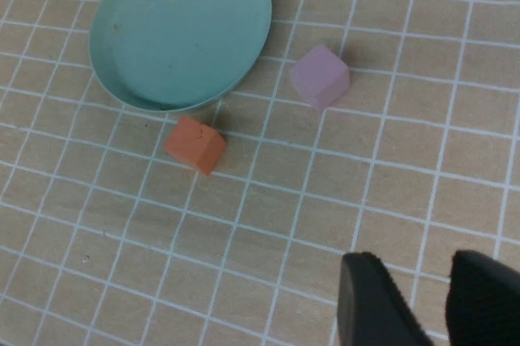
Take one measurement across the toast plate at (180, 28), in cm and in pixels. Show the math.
True size ≈ 17.8 cm
Edge pixels: (89, 44), (263, 44)
Size in the image = 263 - 89 = 174 px
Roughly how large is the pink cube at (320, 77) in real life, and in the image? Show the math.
True size ≈ 4.5 cm
Edge pixels: (302, 57), (338, 97)
Size in the image = sqrt((338 - 302)^2 + (97 - 57)^2) = 54 px
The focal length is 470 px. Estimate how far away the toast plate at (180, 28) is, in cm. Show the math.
Depth = focal length * true size / size in the image = 470 * 17.8 / 174 = 48.1 cm
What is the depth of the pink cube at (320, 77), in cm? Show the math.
Depth = focal length * true size / size in the image = 470 * 4.5 / 54 = 39.2 cm
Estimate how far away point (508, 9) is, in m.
0.392
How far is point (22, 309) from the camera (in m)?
0.431
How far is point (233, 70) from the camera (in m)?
0.443
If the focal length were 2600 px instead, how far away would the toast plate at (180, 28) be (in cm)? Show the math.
Depth = focal length * true size / size in the image = 2600 * 17.8 / 174 = 266.0 cm
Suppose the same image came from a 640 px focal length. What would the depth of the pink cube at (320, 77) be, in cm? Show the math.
Depth = focal length * true size / size in the image = 640 * 4.5 / 54 = 53.3 cm
